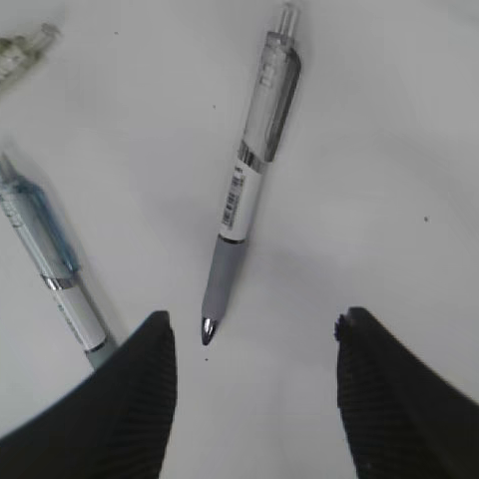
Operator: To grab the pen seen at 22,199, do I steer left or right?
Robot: Left.
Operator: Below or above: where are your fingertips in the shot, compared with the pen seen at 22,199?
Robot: Below.
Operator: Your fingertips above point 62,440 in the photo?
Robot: Yes.
